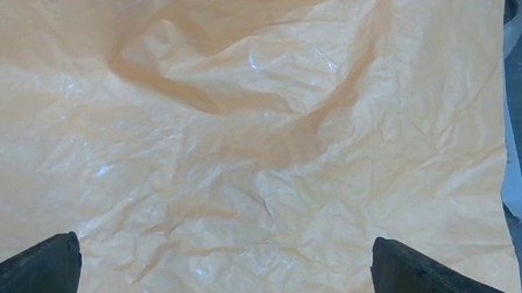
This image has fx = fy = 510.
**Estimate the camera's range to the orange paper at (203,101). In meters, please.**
0.394 m

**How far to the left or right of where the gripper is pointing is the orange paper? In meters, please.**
left by 0.018 m

